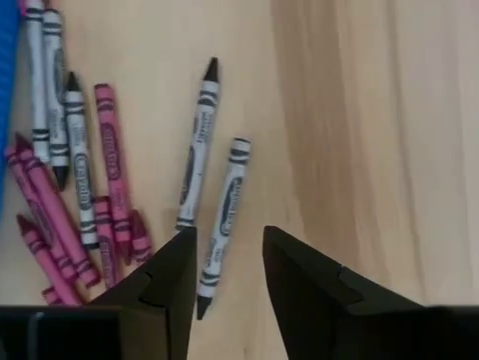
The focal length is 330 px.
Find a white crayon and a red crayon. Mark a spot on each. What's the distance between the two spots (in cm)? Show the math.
White crayon: at (37, 75), depth ≈ 16.4 cm
Red crayon: at (103, 91), depth ≈ 16.0 cm
Difference in the image plane ≈ 3.6 cm
Depth difference = 16.4 - 16.0 = 0.4 cm
Distance = √(difference in the image plane² + depth difference²) = √(3.6² + 0.4²) = 3.6 cm
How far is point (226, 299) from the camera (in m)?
0.162
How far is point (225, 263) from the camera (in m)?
0.161
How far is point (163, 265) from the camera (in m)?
0.075
